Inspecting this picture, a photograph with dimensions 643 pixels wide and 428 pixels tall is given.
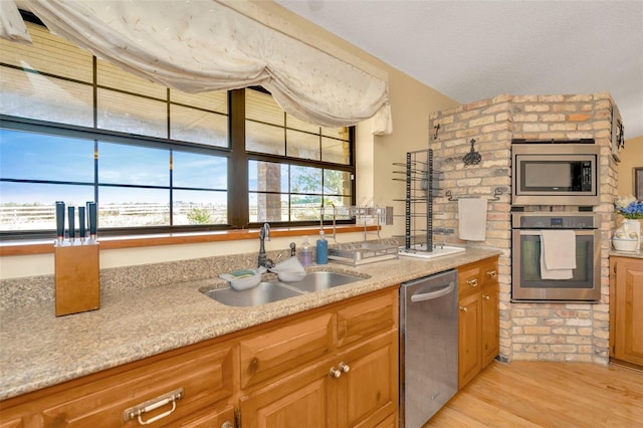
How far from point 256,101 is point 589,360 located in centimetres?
327

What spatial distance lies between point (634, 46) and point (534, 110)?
0.85 metres

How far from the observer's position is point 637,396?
206 centimetres

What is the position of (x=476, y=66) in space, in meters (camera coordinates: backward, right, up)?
(-2.68, 1.35, 1.28)

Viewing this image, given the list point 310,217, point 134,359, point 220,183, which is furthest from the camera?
point 310,217

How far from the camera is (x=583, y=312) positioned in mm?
2518

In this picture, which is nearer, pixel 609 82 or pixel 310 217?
pixel 310 217

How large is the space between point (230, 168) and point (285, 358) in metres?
1.18

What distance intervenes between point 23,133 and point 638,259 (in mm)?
3887

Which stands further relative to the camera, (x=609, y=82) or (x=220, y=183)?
(x=609, y=82)

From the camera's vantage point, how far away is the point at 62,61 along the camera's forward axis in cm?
136

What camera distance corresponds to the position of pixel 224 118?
1.86m

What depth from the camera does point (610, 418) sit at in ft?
6.04

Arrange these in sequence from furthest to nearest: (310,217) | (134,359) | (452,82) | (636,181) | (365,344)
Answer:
(636,181), (452,82), (310,217), (365,344), (134,359)

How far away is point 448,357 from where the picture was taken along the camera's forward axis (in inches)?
74.0

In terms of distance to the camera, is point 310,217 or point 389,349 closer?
point 389,349

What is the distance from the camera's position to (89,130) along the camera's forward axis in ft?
4.59

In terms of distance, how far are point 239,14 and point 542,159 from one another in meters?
2.46

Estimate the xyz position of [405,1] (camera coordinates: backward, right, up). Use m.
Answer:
(-1.86, 0.51, 1.29)

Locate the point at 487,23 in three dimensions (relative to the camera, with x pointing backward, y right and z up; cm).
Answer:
(-209, 113, 129)

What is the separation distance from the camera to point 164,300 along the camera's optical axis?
116 cm

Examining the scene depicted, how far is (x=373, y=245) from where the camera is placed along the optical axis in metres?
2.33

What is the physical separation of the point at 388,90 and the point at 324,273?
5.27 feet
